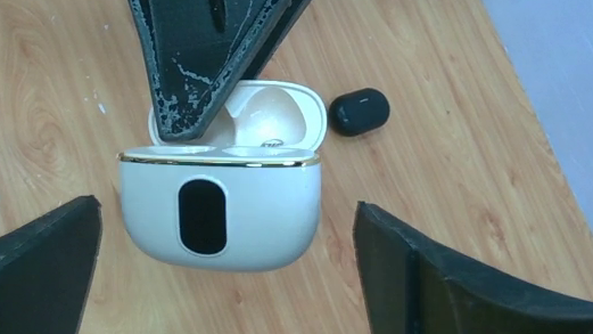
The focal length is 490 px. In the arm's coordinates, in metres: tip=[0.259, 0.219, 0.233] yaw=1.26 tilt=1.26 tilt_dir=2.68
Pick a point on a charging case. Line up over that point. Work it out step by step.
Charging case: at (220, 193)
Where the gripper would land: (224, 212)
Gap right in the image ≈ -0.015 m
Gap up in the image ≈ -0.004 m
Image right, in the arm's axes = (cos(yaw), sin(yaw)) = (cos(1.26), sin(1.26)) = (0.306, 0.952)
Image up, in the arm's axes = (-sin(yaw), cos(yaw)) = (-0.952, 0.306)
Move = gap right × image right + gap up × image up = -0.015 × (0.306, 0.952) + (-0.004) × (-0.952, 0.306) = (-0.001, -0.016) m
Goal = tip + move = (0.259, 0.219) + (-0.001, -0.016) = (0.258, 0.203) m
Distance to move = √((-0.001)² + (-0.016)²) = 0.016 m
Lined up to begin with (within 0.02 m)? 0.016 < 0.02, so yes
